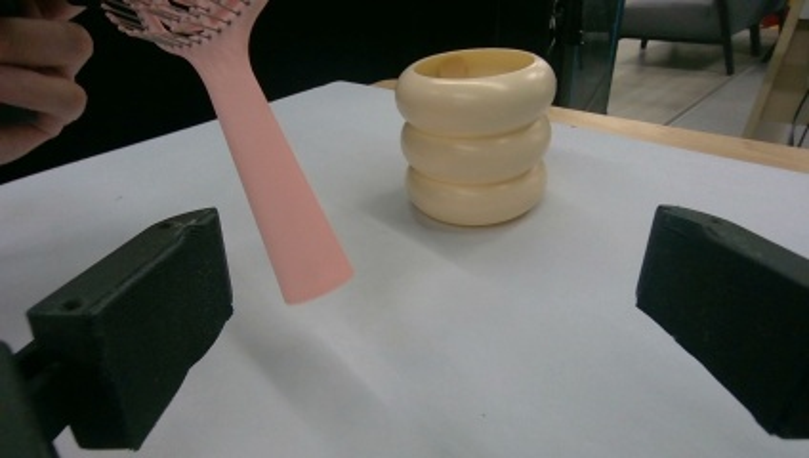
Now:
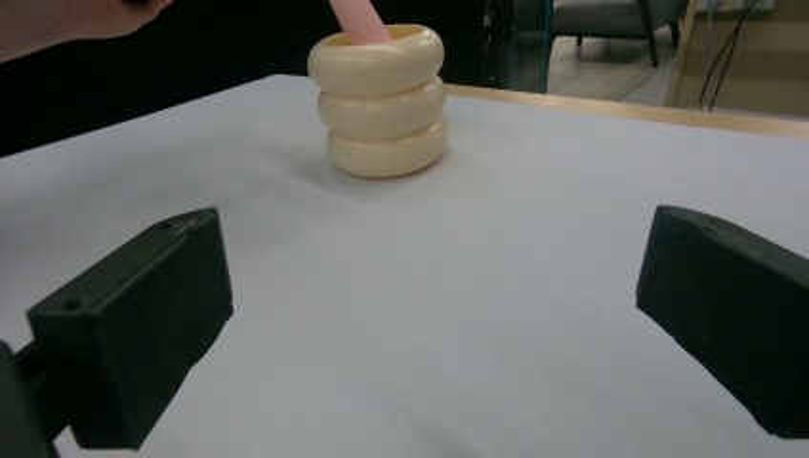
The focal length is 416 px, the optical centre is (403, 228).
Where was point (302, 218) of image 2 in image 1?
[378, 271]
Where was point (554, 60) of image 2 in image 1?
[617, 64]
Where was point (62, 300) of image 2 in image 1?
on the gripper
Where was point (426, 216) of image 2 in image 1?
[525, 284]
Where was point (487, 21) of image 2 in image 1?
[552, 23]
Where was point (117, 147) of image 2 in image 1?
[179, 159]
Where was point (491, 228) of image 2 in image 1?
[609, 310]
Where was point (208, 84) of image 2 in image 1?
[267, 85]
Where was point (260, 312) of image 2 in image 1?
[338, 403]
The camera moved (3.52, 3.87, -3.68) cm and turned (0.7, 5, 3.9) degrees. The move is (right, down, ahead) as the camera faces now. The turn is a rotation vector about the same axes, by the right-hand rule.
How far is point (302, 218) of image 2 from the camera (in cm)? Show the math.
In image 1: (378, 271)
Lens distortion: small
With the camera's turn undone = (378, 271) rotated by (-0.7, -5, -3.9) degrees = (344, 279)
Shift in y = 279 - 218 = 61 px
Pixels from centre = 279 - 228 = 51 px
Depth = (focal length × move down - pixels from centre × move ahead) / shift = (416 × 3.87 - 51 × (-3.68)) / 61 = (1609.92 - (-187.68)) / 61 = 1797.6 / 61 = 29.5 cm
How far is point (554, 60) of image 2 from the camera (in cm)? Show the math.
In image 1: (617, 64)
Lens distortion: small
With the camera's turn undone = (617, 64) rotated by (-0.7, -5, -3.9) degrees = (561, 64)
Shift in x = 561 - 554 = 7 px, too small to triangulate
Depth ≈ 336.4 cm
